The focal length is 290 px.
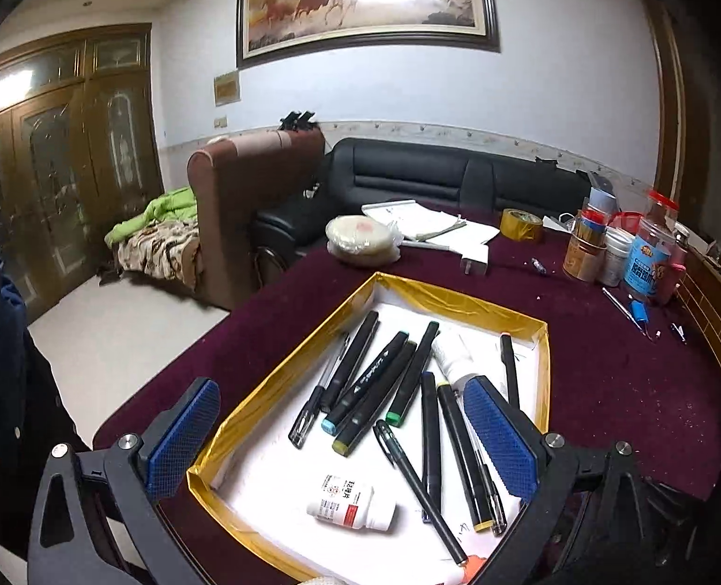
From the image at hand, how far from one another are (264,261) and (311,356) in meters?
1.290

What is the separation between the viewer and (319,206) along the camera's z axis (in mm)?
1505

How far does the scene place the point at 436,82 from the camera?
54.00 inches

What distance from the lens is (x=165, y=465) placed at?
57mm

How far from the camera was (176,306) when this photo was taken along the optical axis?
154.9 cm

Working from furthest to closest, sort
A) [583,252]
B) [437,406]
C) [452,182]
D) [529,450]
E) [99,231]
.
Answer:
[99,231] → [452,182] → [583,252] → [437,406] → [529,450]

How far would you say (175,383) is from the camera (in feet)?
0.803

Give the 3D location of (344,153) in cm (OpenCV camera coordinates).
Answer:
(-8.5, -83.3, 159.9)

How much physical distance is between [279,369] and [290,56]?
2.232 metres

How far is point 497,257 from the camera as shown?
1.681ft

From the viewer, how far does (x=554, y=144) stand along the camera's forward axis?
4.193 ft

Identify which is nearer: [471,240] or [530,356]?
[530,356]

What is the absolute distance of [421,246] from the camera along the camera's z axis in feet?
1.736

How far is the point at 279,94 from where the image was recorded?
172.4 cm

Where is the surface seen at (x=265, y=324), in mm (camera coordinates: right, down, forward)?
(-114, 39, 335)

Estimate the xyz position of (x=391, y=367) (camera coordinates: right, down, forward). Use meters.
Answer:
(0.030, 0.072, 0.271)

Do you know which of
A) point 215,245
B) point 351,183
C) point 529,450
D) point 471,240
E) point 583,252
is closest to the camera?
point 529,450

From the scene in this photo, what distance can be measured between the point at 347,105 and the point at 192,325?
1.681 meters

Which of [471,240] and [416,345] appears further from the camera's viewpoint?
[471,240]

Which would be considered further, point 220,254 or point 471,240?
point 220,254

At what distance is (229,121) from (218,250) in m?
1.489

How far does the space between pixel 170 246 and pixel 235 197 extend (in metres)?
0.583

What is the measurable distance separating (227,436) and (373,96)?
1.943 meters
